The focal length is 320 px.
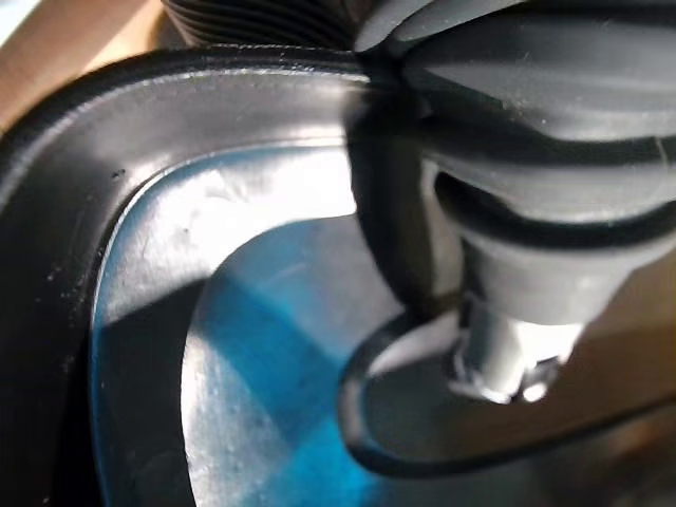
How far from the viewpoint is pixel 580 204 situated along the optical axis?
2.18 inches

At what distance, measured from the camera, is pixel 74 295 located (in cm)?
6.8

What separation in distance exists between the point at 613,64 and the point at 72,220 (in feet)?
0.303

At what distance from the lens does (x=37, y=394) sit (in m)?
0.064

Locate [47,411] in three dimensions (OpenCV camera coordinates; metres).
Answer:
(-0.065, 0.032, 0.069)

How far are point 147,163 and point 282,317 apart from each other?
0.175 feet

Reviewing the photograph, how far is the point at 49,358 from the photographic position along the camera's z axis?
0.220 ft

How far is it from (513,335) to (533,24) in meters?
0.072

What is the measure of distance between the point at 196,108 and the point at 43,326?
52 millimetres

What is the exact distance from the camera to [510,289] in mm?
79

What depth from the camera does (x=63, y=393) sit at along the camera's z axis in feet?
0.242

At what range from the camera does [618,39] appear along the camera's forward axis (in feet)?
0.126

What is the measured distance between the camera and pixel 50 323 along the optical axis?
2.54 inches

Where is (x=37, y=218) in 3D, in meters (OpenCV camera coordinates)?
(-0.053, -0.008, 0.054)

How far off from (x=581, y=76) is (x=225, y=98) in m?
0.059

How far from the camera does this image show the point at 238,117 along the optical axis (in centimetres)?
6.8

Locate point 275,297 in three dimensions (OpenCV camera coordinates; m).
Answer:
(-0.022, 0.010, 0.096)
